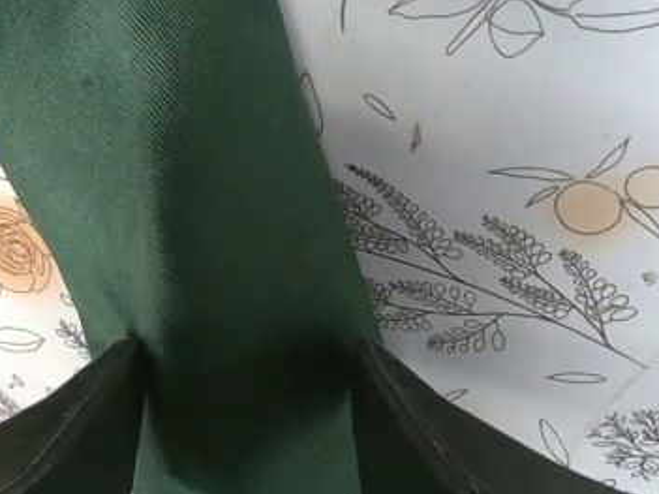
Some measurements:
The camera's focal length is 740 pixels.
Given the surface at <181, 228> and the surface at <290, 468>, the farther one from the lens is the surface at <290, 468>.
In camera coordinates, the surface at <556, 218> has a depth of 5.7 inches.
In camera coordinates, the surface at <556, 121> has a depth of 5.3 inches.
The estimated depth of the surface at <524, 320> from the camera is 6.1 inches.
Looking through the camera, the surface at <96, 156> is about 5.5 inches away.
